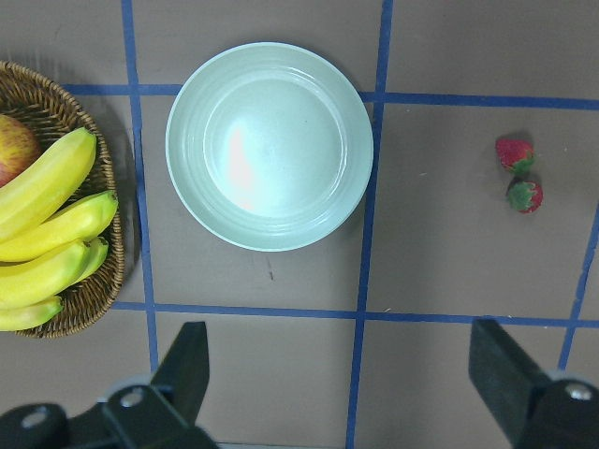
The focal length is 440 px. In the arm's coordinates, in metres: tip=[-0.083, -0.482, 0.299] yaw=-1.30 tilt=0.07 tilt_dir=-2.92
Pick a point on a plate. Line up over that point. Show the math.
Plate: at (269, 145)
Going straight down, the gripper lands at: (325, 181)
Offset right in the image ≈ -0.055 m
Offset up in the image ≈ 0.036 m
Image right, in the arm's axes = (cos(yaw), sin(yaw)) = (cos(-1.30), sin(-1.30)) = (0.267, -0.964)
Image up, in the arm's axes = (-sin(yaw), cos(yaw)) = (0.964, 0.267)
Move = offset right × image right + offset up × image up = -0.055 × (0.267, -0.964) + 0.036 × (0.964, 0.267) = (0.020, 0.063) m
New position = tip + move = (-0.083, -0.482) + (0.020, 0.063) = (-0.063, -0.419) m
Length of the move = √(0.020² + 0.063²) = 0.066 m
Already lined up (within 0.02 m)? 0.066 ≥ 0.02, so no
